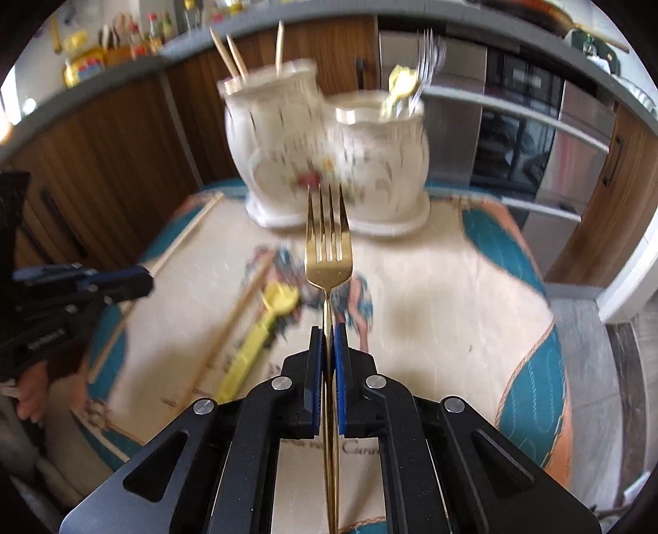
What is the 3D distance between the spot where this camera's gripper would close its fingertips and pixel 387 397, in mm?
61

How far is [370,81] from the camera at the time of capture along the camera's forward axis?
35.8cm

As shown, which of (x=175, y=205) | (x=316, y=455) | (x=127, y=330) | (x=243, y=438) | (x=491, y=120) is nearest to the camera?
(x=243, y=438)

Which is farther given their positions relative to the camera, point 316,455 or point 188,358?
point 188,358

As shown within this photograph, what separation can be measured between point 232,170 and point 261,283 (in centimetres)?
47.3

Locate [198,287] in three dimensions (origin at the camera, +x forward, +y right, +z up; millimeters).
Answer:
(212, -121, -15)

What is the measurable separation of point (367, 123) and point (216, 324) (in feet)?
0.606

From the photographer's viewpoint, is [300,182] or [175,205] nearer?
[300,182]

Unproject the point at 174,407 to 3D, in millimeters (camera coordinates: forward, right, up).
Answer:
(138, -112, -98)

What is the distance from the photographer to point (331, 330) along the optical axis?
0.394 ft

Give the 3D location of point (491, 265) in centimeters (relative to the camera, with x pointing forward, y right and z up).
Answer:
(19.2, 14.4, 0.5)

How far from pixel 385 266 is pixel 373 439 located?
0.134 meters

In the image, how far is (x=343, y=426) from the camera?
66 millimetres

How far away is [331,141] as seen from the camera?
16.7cm

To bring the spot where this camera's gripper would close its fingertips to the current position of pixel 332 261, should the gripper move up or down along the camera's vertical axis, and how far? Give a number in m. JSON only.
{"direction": "up", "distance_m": 0.042}

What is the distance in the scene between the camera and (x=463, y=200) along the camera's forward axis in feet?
0.837

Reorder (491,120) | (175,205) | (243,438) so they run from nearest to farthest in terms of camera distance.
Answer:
1. (243,438)
2. (175,205)
3. (491,120)

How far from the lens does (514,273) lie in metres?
0.183

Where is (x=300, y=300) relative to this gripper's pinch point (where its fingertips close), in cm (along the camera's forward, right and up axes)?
(6.4, -2.4, 1.4)

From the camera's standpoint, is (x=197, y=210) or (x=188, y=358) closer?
(x=188, y=358)

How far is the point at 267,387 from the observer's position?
7.6 cm

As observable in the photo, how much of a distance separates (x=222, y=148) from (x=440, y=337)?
23.26 inches

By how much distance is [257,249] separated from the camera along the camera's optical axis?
236 mm

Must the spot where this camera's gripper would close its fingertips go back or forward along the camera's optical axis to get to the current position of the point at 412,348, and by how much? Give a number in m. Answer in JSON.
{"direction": "forward", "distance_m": 0.027}

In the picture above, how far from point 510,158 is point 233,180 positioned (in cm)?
158.6

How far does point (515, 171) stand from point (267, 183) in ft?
5.666

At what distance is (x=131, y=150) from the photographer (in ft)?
1.156
